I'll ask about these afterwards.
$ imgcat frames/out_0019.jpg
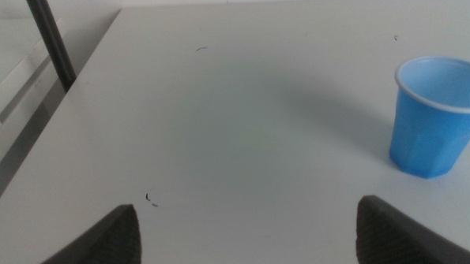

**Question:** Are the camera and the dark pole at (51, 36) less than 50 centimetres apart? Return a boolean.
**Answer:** True

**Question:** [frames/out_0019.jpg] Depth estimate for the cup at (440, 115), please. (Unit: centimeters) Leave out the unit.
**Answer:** 23.8

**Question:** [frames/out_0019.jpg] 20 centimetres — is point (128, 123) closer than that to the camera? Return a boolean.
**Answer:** False

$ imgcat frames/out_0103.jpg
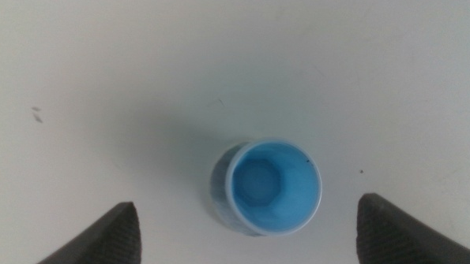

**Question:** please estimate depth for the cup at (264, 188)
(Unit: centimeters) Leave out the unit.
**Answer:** 33.2

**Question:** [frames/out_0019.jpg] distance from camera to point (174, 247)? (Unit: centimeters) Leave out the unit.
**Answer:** 25.2

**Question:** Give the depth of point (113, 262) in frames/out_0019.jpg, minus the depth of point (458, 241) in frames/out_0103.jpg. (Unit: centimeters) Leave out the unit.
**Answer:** -25.3

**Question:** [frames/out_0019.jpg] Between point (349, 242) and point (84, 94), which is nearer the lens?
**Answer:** point (349, 242)

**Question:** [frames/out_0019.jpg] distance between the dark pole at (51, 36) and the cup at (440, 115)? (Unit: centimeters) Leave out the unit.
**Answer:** 38.6

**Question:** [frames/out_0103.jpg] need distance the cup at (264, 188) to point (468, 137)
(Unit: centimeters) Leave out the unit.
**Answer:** 22.7

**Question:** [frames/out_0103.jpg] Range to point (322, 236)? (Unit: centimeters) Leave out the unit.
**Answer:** 33.7

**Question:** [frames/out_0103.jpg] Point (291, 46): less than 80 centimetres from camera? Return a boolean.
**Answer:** True

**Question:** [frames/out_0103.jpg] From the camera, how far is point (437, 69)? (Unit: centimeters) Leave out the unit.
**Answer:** 38.1

